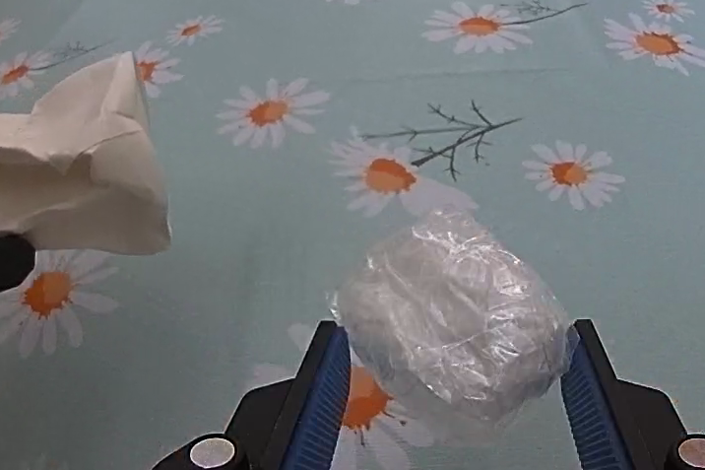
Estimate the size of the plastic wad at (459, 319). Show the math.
True size ≈ 4.3 cm
Endpoints: (390, 393), (517, 258)
Apparent size = √((517 - 390)² + (393 - 258)²) = 185 px
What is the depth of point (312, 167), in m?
0.254
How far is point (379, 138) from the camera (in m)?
0.268
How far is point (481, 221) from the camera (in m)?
0.231
